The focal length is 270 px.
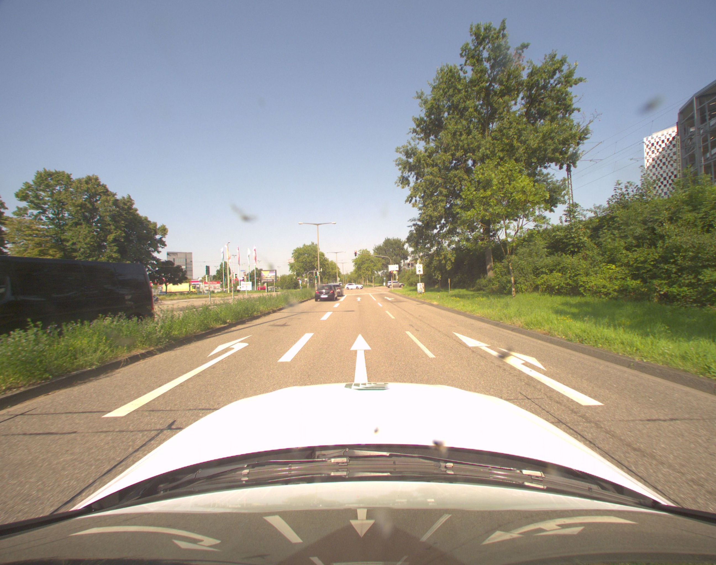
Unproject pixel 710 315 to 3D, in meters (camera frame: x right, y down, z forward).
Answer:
(9.00, 0.88, 6.93)

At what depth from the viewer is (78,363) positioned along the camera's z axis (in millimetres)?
4531

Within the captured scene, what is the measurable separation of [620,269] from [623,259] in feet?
7.19

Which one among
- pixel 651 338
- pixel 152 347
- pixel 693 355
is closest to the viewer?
pixel 693 355

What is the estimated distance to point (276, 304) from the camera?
15290mm

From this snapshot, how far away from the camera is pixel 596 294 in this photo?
12.2m

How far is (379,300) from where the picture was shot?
23.1 metres

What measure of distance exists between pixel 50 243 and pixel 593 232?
72.1 metres

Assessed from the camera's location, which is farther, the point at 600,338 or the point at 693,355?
the point at 600,338

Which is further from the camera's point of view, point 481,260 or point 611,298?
point 481,260

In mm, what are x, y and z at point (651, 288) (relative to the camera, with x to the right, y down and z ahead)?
(10413, 257, 9675)

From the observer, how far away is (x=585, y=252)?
627 inches

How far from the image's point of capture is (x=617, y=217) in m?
15.5

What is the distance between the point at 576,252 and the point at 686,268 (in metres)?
10.6

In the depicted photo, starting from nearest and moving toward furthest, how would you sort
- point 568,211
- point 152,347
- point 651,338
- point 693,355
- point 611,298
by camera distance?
point 693,355 → point 651,338 → point 152,347 → point 611,298 → point 568,211

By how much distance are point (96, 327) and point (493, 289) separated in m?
23.1

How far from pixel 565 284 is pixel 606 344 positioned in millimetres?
10476

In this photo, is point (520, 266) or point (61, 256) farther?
point (61, 256)

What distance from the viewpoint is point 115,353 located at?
5.25m

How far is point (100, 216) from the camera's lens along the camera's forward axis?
1852 inches

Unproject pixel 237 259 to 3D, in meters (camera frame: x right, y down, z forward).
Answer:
(-31.54, -5.29, 67.18)

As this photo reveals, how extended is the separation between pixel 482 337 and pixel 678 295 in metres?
7.02

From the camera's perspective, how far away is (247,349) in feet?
21.1
